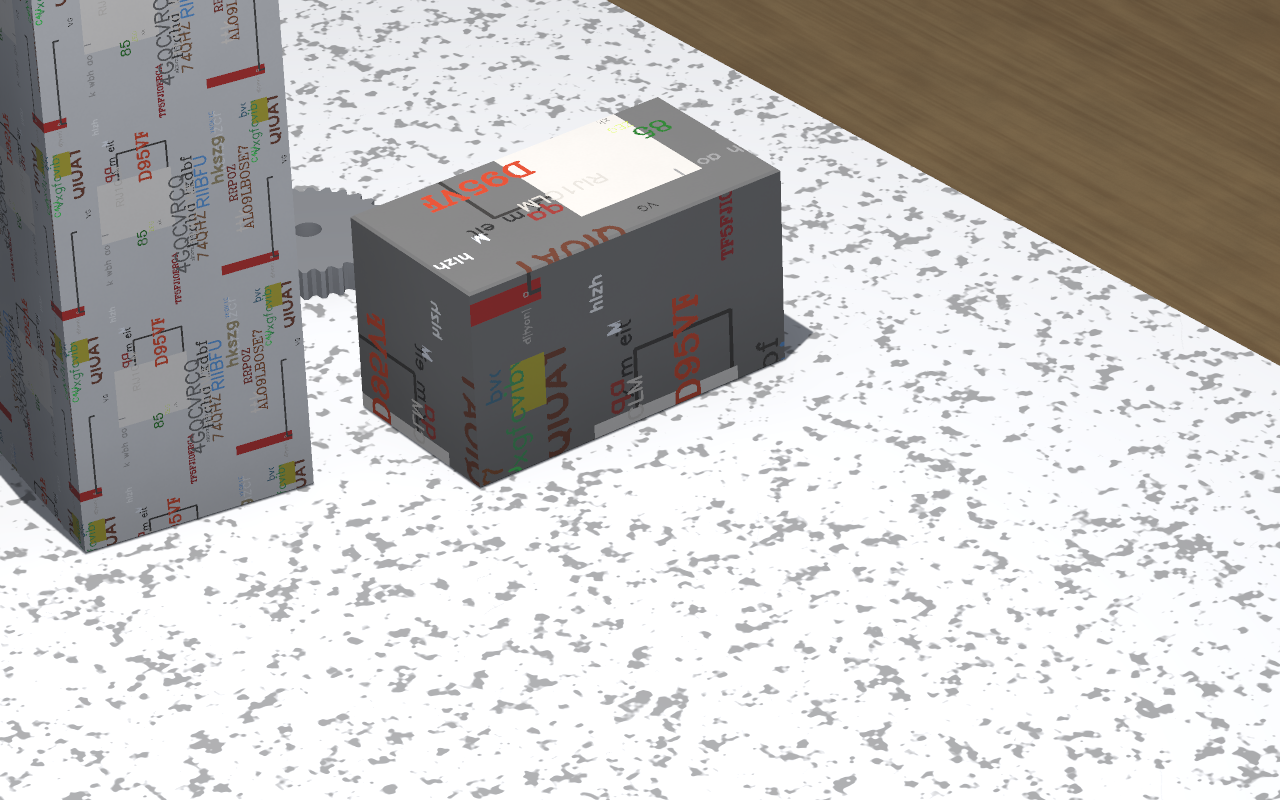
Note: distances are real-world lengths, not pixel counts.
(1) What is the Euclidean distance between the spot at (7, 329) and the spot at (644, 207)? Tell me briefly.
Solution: Somewhere around 0.6 feet.
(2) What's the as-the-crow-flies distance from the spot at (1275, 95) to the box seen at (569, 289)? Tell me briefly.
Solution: It comes to 6.1 feet.
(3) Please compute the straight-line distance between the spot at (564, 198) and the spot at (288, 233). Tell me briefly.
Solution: Best guess: 0.3 feet.
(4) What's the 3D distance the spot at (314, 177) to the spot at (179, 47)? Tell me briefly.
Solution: 0.8 feet or so.
